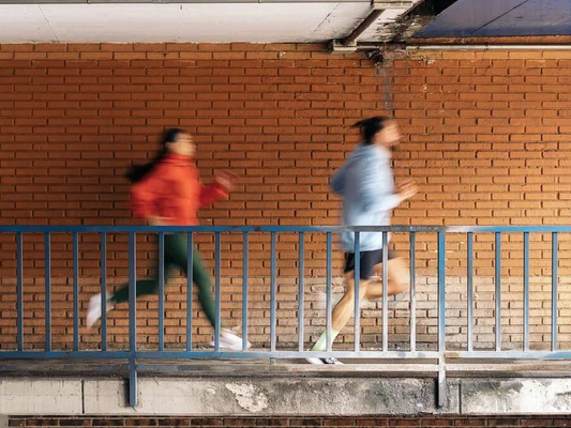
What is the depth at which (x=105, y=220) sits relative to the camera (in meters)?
8.83

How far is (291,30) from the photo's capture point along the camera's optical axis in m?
8.27

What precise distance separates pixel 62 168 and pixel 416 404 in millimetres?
4308

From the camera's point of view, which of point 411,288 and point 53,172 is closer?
point 411,288

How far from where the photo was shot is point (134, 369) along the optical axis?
6089 millimetres

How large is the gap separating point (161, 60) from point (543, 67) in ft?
12.0

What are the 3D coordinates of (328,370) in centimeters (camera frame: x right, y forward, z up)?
(29, 623, -106)

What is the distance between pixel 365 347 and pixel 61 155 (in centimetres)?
342

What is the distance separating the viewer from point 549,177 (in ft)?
29.3

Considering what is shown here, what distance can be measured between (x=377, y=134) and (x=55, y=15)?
300cm

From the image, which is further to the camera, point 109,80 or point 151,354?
point 109,80

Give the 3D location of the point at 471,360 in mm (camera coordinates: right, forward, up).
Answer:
(1440, 7160, -1130)

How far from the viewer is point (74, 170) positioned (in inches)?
347

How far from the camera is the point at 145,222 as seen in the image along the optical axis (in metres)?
8.82

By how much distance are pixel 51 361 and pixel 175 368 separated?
1121mm

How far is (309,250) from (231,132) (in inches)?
53.2

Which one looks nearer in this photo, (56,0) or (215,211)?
(56,0)

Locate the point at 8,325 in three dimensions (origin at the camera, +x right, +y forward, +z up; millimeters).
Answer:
(-2639, 8828, -1065)

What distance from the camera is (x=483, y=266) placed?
29.4ft

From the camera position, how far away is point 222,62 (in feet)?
29.0

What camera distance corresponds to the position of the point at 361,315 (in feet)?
29.2
